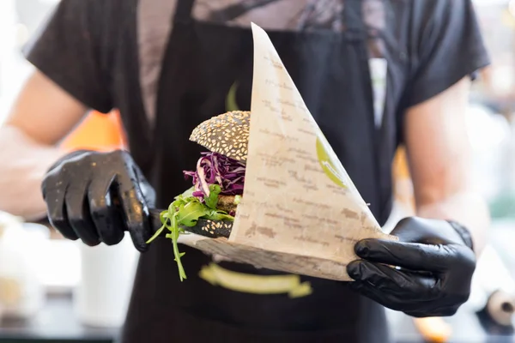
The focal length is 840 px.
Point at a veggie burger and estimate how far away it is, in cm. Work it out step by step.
Position in the image: (210, 183)
Edge pixels: (179, 275), (239, 111)
Size in the image = sqrt((239 - 179)^2 + (275 - 111)^2) = 175 px
True size: about 14.5 cm
Depth = focal length * true size / size in the image = 840 * 14.5 / 175 = 69.6 cm
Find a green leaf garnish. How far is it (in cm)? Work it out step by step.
Position in the image: (188, 218)
Edge pixels: (148, 243), (216, 184)
Size in the image = sqrt((216 - 148)^2 + (243 - 184)^2) = 90 px
True size: about 7.3 cm
Depth = focal length * true size / size in the image = 840 * 7.3 / 90 = 68.1 cm
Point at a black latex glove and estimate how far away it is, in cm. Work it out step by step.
Position in the image: (417, 267)
Edge pixels: (349, 274), (475, 262)
Size in the image = sqrt((475 - 349)^2 + (274 - 262)^2) = 127 px
True size: about 10.8 cm
Depth = focal length * true size / size in the image = 840 * 10.8 / 127 = 71.4 cm
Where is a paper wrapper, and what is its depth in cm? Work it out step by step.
Position in the image: (291, 187)
Edge pixels: (260, 27), (308, 274)
Size in the image = sqrt((308 - 260)^2 + (274 - 27)^2) = 252 px
True size: about 18.8 cm
Depth = focal length * true size / size in the image = 840 * 18.8 / 252 = 62.7 cm
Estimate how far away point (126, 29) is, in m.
0.865
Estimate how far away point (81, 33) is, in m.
0.881
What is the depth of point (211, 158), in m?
0.730
